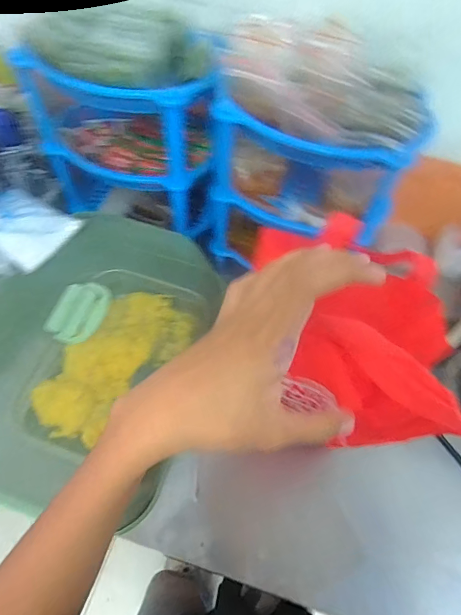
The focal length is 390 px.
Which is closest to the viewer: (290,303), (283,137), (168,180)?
(290,303)

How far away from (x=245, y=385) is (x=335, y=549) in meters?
0.440

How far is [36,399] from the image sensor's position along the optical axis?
21.61 inches

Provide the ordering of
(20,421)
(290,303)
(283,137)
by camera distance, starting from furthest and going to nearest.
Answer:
1. (20,421)
2. (283,137)
3. (290,303)

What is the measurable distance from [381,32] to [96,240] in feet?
1.669

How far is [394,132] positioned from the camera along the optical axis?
0.462 m

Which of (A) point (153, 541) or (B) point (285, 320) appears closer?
(B) point (285, 320)

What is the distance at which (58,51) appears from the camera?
0.470 meters

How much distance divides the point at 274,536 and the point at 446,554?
0.759ft

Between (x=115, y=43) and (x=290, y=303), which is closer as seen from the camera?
(x=290, y=303)

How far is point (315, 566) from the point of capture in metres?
0.505

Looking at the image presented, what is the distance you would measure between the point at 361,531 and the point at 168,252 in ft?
1.704

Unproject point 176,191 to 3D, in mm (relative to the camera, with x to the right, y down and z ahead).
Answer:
(-88, -187, 624)

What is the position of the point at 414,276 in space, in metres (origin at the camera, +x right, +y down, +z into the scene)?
(0.189, -0.032, 0.395)

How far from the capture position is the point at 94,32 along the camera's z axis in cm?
50.2

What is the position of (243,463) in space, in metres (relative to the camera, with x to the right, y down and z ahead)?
(0.018, 0.224, 0.556)

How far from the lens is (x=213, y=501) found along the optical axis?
0.536 meters

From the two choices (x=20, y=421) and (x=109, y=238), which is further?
(x=109, y=238)

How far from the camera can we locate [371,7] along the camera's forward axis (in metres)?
0.505

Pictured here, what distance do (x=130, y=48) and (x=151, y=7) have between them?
9.3 cm

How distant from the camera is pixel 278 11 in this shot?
52.9 cm

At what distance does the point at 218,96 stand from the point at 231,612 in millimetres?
658

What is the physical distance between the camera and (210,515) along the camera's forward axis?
1.739 feet
